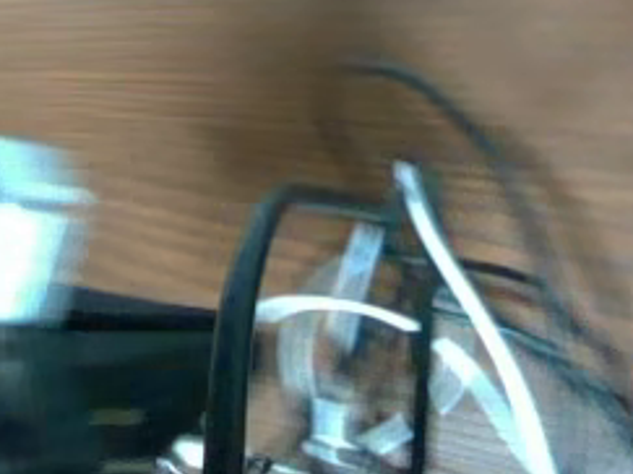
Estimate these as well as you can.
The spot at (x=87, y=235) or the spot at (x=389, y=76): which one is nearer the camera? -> The spot at (x=389, y=76).
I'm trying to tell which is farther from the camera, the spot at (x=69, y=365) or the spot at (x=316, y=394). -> The spot at (x=316, y=394).
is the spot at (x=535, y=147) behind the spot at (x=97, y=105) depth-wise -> No.
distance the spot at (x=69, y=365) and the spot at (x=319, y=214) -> 19.5 cm.
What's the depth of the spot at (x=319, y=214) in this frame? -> 41.8 cm.
